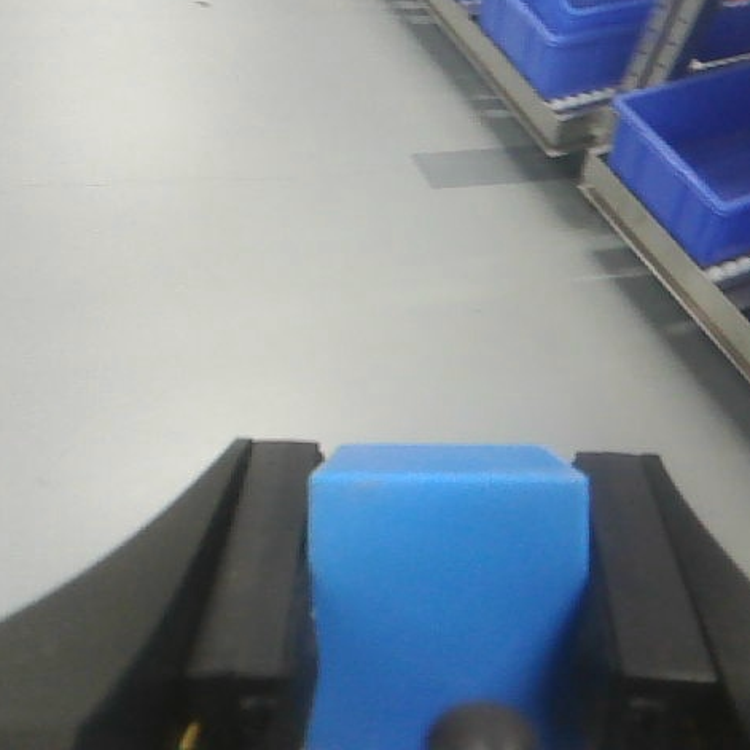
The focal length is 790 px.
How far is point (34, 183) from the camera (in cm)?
158.0
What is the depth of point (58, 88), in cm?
183.9
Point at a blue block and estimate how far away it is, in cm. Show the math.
Location: (451, 591)
Endpoints: (448, 707), (450, 444)
Apparent size = √((450 - 448)² + (707 - 444)²) = 263 px
Actual size ≈ 3.4 cm
Depth = focal length × actual size / apparent size = 790 × 3.4 / 263 = 10.2 cm
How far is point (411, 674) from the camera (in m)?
0.103
